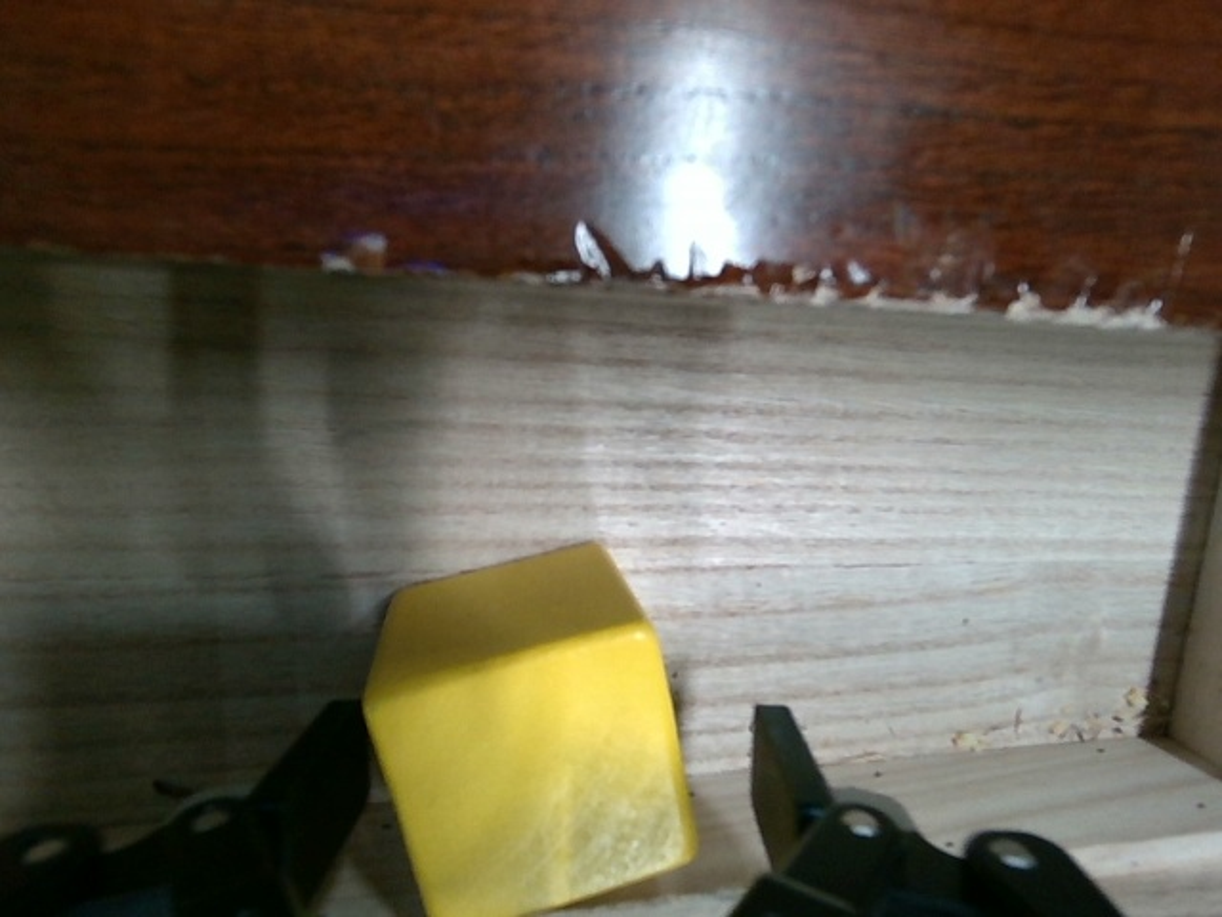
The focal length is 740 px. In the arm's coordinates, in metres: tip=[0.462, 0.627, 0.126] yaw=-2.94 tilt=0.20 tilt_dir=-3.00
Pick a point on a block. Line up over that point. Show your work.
Block: pixel (526, 734)
Spot straight below the gripper: (567, 730)
Error right in the picture ≈ -0.011 m
Error up in the picture ≈ 0.019 m
Picture right, in the arm's axes = (cos(yaw), sin(yaw)) = (cos(-2.94), sin(-2.94)) = (-0.980, -0.200)
Picture up, in the arm's axes = (-sin(yaw), cos(yaw)) = (0.200, -0.980)
Move = error right · picture right + error up · picture up = -0.011 · (-0.980, -0.200) + 0.019 · (0.200, -0.980) = (0.015, -0.016) m
Target = tip + move = (0.462, 0.627) + (0.015, -0.016) = (0.477, 0.611) m
Distance to move = √(0.015² + (-0.016)²) = 0.022 m
Lined up before the move (within 0.02 m)? 0.022 ≥ 0.02, so no
